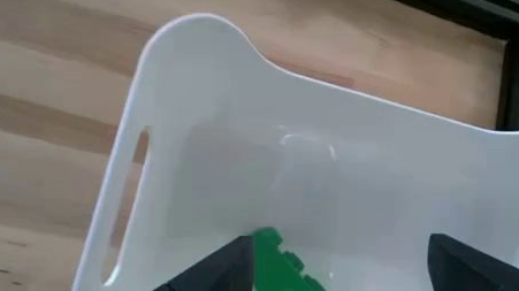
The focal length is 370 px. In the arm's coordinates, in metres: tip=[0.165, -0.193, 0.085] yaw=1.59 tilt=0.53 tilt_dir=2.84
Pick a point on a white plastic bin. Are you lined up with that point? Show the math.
White plastic bin: pixel (285, 152)
Where the gripper would land: (294, 244)
Gap right in the image ≈ -0.007 m
Gap up in the image ≈ 0.052 m
Image right, in the arm's axes = (cos(yaw), sin(yaw)) = (cos(1.59), sin(1.59)) = (-0.019, 1.000)
Image up, in the arm's axes = (-sin(yaw), cos(yaw)) = (-1.000, -0.019)
Move = gap right × image right + gap up × image up = -0.007 × (-0.019, 1.000) + 0.052 × (-1.000, -0.019) = (-0.052, -0.008) m
Target = tip + move = (0.165, -0.193) + (-0.052, -0.008) = (0.113, -0.201) m
Length of the move = √((-0.052)² + (-0.008)²) = 0.053 m
Lined up (within 0.02 m)? 0.053 ≥ 0.02, so no
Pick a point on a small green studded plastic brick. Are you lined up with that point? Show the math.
Small green studded plastic brick: pixel (291, 290)
Where the gripper would land: (294, 244)
Gap right in the image ≈ -0.006 m
Gap up in the image ≈ -0.021 m
Image right, in the arm's axes = (cos(yaw), sin(yaw)) = (cos(1.59), sin(1.59)) = (-0.019, 1.000)
Image up, in the arm's axes = (-sin(yaw), cos(yaw)) = (-1.000, -0.019)
Move = gap right × image right + gap up × image up = -0.006 × (-0.019, 1.000) + (-0.021) × (-1.000, -0.019) = (0.021, -0.006) m
Target = tip + move = (0.165, -0.193) + (0.021, -0.006) = (0.186, -0.199) m
Length of the move = √(0.021² + (-0.006)²) = 0.022 m
Lined up (within 0.02 m)? 0.022 ≥ 0.02, so no
